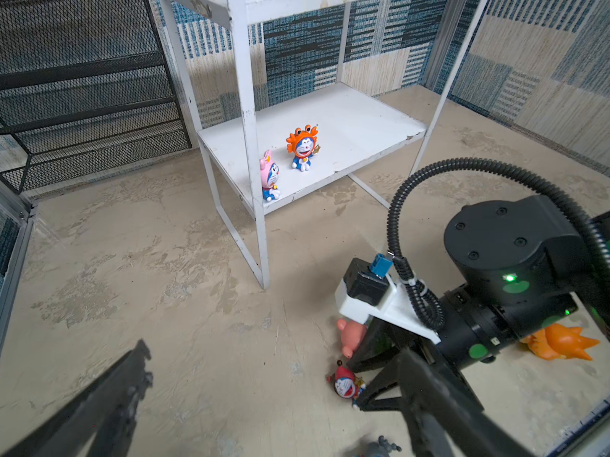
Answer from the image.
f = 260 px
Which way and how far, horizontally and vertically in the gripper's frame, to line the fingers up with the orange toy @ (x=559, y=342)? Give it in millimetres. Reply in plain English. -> To center the orange toy @ (x=559, y=342) on the tool axis, the gripper moves 341 mm right and 168 mm down.
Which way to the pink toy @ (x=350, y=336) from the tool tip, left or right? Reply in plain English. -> Horizontally, the pink toy @ (x=350, y=336) is offset from the gripper to the right.
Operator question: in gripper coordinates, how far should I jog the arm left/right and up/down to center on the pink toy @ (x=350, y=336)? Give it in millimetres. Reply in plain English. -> To line the gripper up with the pink toy @ (x=350, y=336) in its own frame, it should move 100 mm right and 177 mm down.
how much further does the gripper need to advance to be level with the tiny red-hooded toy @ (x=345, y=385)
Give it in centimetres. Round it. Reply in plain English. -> The approach depth from the fingertips to the tiny red-hooded toy @ (x=345, y=385) is about 12 cm.
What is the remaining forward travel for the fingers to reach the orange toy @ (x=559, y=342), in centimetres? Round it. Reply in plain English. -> The orange toy @ (x=559, y=342) lies ahead of the gripper tips, along the gripper axis, by 14 cm.
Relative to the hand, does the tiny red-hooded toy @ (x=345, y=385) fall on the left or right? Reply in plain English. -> The side of the gripper that the tiny red-hooded toy @ (x=345, y=385) is on is the right.
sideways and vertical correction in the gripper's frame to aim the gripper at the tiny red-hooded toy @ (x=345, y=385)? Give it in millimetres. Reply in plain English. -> To line the gripper up with the tiny red-hooded toy @ (x=345, y=385) in its own frame, it should move 88 mm right and 208 mm down.
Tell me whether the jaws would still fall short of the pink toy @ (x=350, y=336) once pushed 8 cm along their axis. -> yep
